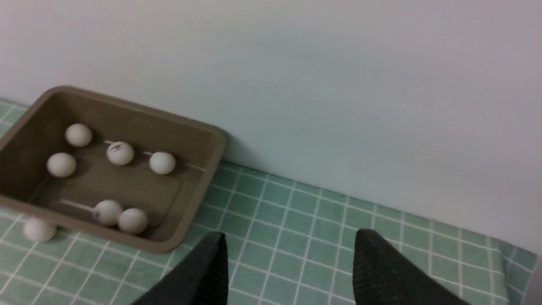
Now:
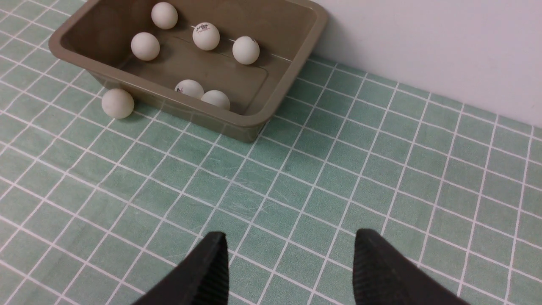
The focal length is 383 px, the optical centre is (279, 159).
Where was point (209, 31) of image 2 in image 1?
[123, 150]
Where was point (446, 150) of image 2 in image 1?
[336, 241]
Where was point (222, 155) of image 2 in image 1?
[143, 267]
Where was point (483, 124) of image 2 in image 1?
[364, 215]
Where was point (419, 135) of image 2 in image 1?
[314, 229]
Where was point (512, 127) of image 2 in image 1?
[386, 214]
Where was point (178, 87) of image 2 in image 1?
[96, 209]
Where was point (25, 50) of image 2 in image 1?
out of view
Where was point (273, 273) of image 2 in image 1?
out of view
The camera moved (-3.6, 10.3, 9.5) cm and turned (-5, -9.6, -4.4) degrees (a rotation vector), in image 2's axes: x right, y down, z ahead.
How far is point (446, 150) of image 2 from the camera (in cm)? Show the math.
In image 1: (336, 241)
Lens distortion: small
With the camera's turn undone = (336, 241) rotated by (5, 9.6, 4.4) degrees = (397, 216)
Shift in y = 216 - 150 = 66 px
Pixels from centre = 216 - 159 = 57 px
Depth = (focal length * move down - pixels from centre * move ahead) / shift = (383 * 10.3 - 57 * 9.5) / 66 = (3944.9 - 541.5) / 66 = 3403.4 / 66 = 51.6 cm
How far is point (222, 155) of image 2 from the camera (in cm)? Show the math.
In image 1: (143, 267)
Lens distortion: small
With the camera's turn undone = (143, 267) rotated by (5, 9.6, 4.4) degrees = (208, 220)
Shift in y = 220 - 155 = 65 px
Pixels from centre = 220 - 159 = 61 px
Depth = (focal length * move down - pixels from centre * move ahead) / shift = (383 * 10.3 - 61 * 9.5) / 65 = (3944.9 - 579.5) / 65 = 3365.4 / 65 = 51.8 cm
